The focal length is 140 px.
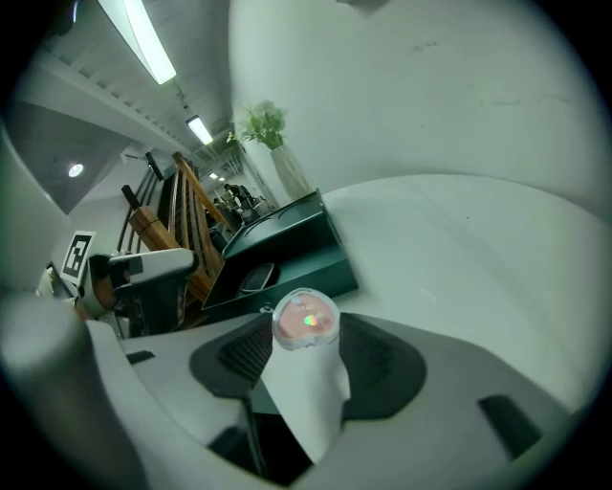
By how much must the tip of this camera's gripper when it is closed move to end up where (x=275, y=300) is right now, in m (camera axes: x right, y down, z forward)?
(-0.031, 0.020, 0.067)

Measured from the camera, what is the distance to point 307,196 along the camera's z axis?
1.152ft

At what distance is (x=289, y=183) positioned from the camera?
343 mm

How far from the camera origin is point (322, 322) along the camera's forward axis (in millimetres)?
98

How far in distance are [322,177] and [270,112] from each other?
66.1cm

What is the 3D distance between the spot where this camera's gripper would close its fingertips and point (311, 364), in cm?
7.2

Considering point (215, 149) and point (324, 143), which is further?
point (215, 149)

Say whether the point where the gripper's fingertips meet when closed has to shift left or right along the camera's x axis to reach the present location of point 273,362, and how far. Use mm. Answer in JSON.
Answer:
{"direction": "left", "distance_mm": 30}

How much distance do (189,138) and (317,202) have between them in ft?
11.90

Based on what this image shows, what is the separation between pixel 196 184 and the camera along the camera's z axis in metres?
2.38

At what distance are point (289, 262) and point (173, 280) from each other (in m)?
0.20

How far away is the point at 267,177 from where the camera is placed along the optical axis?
2.50 m

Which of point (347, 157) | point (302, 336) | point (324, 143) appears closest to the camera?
point (302, 336)

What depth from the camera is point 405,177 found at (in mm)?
359

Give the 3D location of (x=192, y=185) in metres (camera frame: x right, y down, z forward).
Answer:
(-2.272, -1.173, 2.335)

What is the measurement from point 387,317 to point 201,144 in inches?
165.22

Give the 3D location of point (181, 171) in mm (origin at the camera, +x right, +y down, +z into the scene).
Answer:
(-2371, -1366, 2057)

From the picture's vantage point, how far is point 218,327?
65mm

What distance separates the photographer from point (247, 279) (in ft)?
0.86

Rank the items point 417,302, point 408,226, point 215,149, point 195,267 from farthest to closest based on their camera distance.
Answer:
point 215,149 → point 408,226 → point 195,267 → point 417,302

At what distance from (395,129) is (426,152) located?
0.11 meters

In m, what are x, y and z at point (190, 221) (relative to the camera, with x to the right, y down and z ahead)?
(-1.561, -0.299, 1.637)

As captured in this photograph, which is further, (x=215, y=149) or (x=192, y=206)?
(x=215, y=149)

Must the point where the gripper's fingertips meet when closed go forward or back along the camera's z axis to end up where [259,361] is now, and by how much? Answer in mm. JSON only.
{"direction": "back", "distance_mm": 30}

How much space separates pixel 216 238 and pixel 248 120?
7.817ft

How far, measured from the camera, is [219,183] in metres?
3.51
